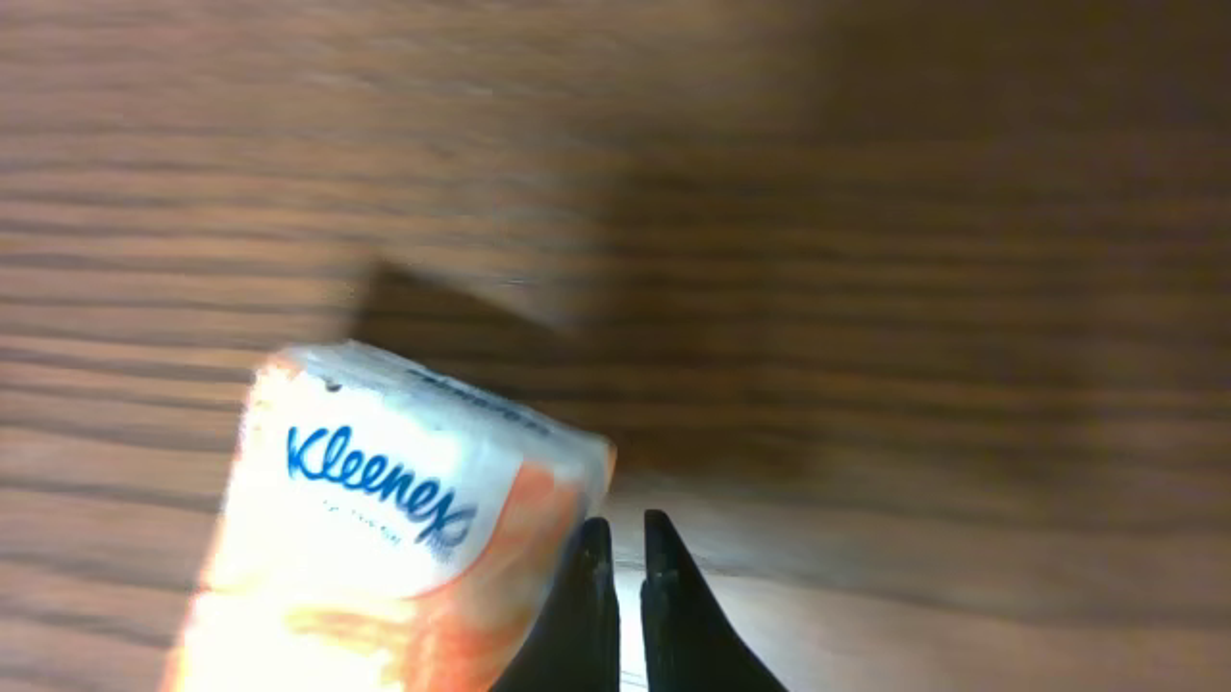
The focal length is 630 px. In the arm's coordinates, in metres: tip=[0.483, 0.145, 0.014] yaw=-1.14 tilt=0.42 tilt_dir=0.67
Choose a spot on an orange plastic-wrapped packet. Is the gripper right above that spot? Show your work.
Orange plastic-wrapped packet: at (412, 489)
Spot straight below the gripper: (620, 529)
Gap right in the picture ≈ -0.025 m
Gap up in the picture ≈ 0.016 m
Picture right, in the arm's axes = (cos(yaw), sin(yaw)) = (cos(-1.14), sin(-1.14)) = (0.418, -0.909)
Picture up, in the arm's axes = (-sin(yaw), cos(yaw)) = (0.909, 0.418)
Move = gap right × picture right + gap up × picture up = -0.025 × (0.418, -0.909) + 0.016 × (0.909, 0.418) = (0.004, 0.029) m
New position = tip + move = (0.483, 0.145) + (0.004, 0.029) = (0.487, 0.174) m
Distance to move = √(0.004² + 0.029²) = 0.029 m
Lined up (within 0.02 m)? 0.029 ≥ 0.02, so no
